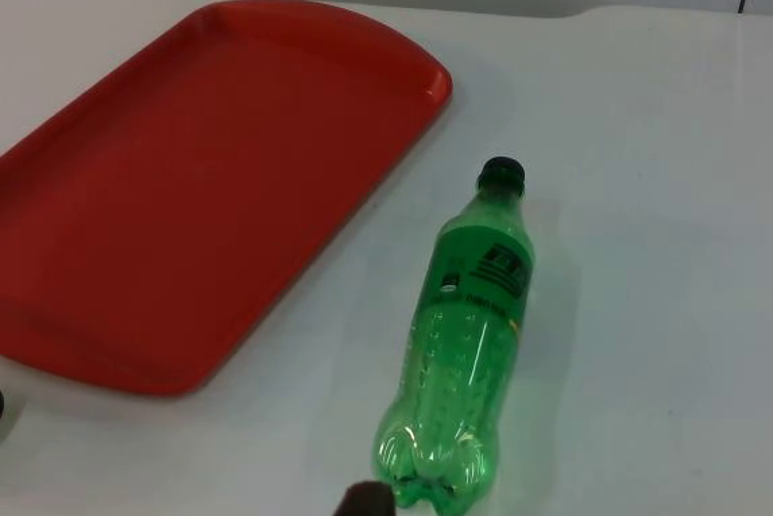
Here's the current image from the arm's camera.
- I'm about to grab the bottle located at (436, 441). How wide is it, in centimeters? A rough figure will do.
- 6 cm, roughly.
